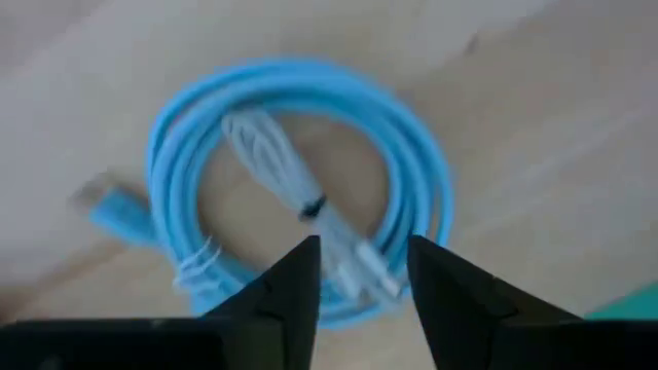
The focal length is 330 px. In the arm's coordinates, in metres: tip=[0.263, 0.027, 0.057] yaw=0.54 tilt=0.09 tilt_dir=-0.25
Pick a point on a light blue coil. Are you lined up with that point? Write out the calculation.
Light blue coil: pixel (302, 86)
Spot straight below the gripper: (344, 174)
Error right in the image ≈ -0.019 m
Error up in the image ≈ 0.044 m
Image right, in the arm's axes = (cos(yaw), sin(yaw)) = (cos(0.54), sin(0.54)) = (0.858, 0.514)
Image up, in the arm's axes = (-sin(yaw), cos(yaw)) = (-0.514, 0.858)
Move = error right * image right + error up * image up = -0.019 * (0.858, 0.514) + 0.044 * (-0.514, 0.858) = (-0.039, 0.028) m
Target = tip + move = (0.263, 0.027) + (-0.039, 0.028) = (0.224, 0.055) m
Distance to move = sqrt((-0.039)^2 + 0.028^2) = 0.048 m
Lined up (within 0.02 m)? 0.048 >= 0.02, so no
